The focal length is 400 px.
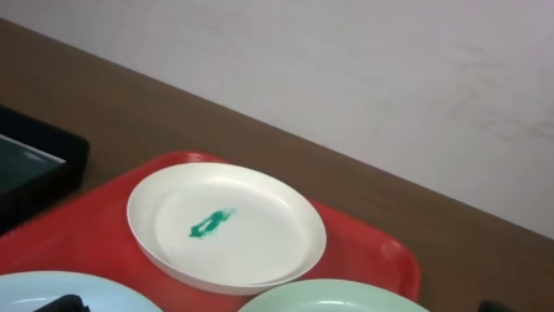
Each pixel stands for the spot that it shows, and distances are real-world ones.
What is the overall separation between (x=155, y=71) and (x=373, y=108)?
0.388 m

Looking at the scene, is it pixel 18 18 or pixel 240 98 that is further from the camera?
pixel 18 18

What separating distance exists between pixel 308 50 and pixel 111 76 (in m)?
0.337

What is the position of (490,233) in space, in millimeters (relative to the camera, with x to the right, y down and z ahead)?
(287, 104, 535)

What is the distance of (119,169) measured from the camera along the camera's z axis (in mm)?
445

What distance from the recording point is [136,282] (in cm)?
31.0

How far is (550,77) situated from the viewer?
0.504 metres

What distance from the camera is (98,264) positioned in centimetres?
31.7

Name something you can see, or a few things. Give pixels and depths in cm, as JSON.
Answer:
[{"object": "white plate", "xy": [226, 225], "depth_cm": 39.8}, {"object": "tray", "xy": [369, 252], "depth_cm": 42.0}]

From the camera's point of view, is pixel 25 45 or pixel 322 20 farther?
pixel 25 45

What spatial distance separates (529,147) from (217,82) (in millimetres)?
477

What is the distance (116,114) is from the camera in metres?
0.563

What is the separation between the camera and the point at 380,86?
0.586m

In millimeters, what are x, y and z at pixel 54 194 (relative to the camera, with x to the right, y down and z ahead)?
(-201, 35, 360)

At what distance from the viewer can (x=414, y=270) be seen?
38.5 centimetres

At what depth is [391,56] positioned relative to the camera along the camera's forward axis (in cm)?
56.8

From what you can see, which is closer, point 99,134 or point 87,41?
point 99,134

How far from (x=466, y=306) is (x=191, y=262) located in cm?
26.8
